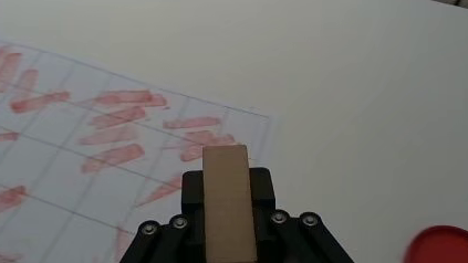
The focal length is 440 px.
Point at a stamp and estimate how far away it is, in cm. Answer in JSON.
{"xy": [228, 209], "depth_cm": 15.4}
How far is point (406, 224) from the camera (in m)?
0.276
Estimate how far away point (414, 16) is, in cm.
42.2
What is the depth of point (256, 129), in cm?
32.4
